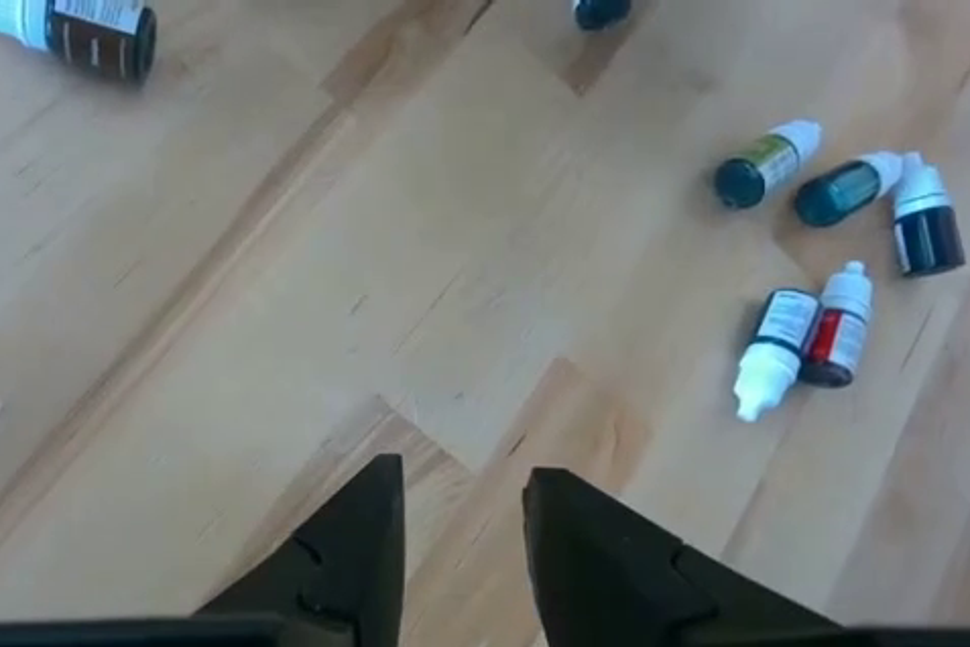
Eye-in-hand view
Question: Dragging the mouse pointer from the white cap at (x=920, y=192) to the little bottle at (x=769, y=363) in this image, which way would it move, right or left?
Answer: left

Question: Suppose a tracker confused the two and placed the white cap at (x=920, y=192) at the little bottle at (x=769, y=363)'s location. In the image, is its error toward the right or left?
Answer: left

Question: If the image were rotated 180 degrees, which side would the small dark bottle at (x=928, y=243) be on, right or left?
Answer: left

